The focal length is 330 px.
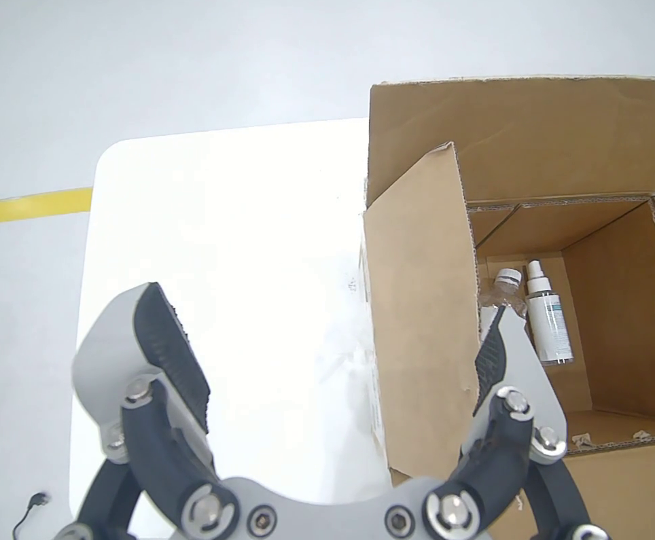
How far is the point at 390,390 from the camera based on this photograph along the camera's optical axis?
25.7cm

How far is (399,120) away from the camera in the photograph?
0.793ft

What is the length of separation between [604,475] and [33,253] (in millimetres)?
1635

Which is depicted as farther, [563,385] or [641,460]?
[563,385]

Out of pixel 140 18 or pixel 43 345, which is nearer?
pixel 43 345

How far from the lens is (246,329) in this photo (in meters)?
0.454

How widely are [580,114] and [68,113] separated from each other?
1742 millimetres

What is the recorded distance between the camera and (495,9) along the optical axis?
143.9 centimetres

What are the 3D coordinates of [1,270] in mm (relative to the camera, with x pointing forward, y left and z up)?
(1161, 1220, 2)

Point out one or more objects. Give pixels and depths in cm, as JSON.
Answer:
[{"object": "spray bottle", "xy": [547, 322], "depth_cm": 40.4}]

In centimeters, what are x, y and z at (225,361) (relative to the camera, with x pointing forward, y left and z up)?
(44.2, 14.2, -12.6)

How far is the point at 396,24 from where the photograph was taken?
1.420m

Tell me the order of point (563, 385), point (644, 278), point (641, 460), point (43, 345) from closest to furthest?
point (641, 460) → point (644, 278) → point (563, 385) → point (43, 345)

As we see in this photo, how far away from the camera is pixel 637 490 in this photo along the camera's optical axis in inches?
8.71

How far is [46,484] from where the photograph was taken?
92.9cm

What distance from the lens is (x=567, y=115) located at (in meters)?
0.240

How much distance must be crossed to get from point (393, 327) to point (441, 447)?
0.094 m

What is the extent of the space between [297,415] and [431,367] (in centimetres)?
26.8
